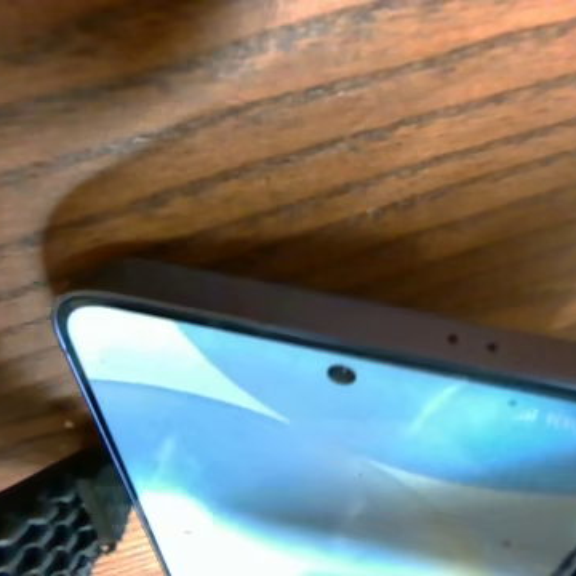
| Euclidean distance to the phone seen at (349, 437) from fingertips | 2.2 centimeters |
